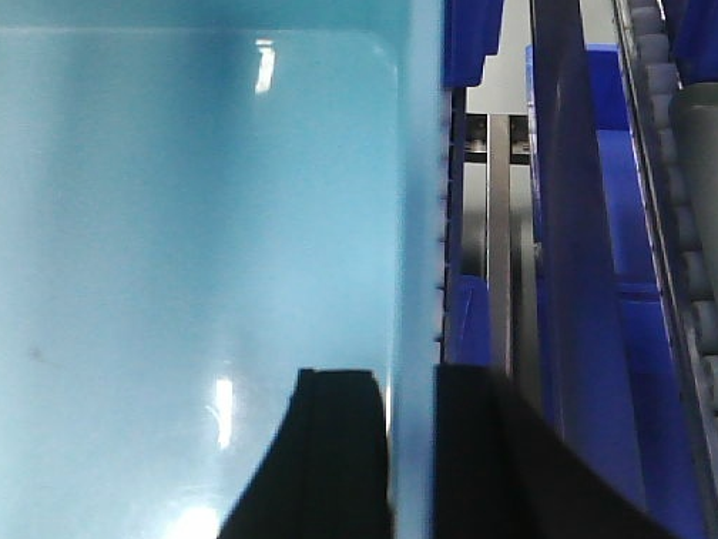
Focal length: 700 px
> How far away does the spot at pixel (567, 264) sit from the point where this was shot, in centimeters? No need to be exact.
The spot at pixel (567, 264) has a depth from the camera of 40 centimetres.
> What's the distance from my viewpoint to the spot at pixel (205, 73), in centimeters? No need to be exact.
The distance from the camera to the spot at pixel (205, 73) is 23 centimetres.
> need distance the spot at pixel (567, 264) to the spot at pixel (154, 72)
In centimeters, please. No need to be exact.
As the crow flies, the spot at pixel (567, 264) to the spot at pixel (154, 72) is 26 centimetres.
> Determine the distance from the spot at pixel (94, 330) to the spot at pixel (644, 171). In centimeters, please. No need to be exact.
A straight line from the spot at pixel (94, 330) to the spot at pixel (644, 171) would be 38 centimetres long.
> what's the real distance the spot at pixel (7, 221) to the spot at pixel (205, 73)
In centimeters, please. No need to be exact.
Taking depth into account, the spot at pixel (7, 221) and the spot at pixel (205, 73) are 8 centimetres apart.
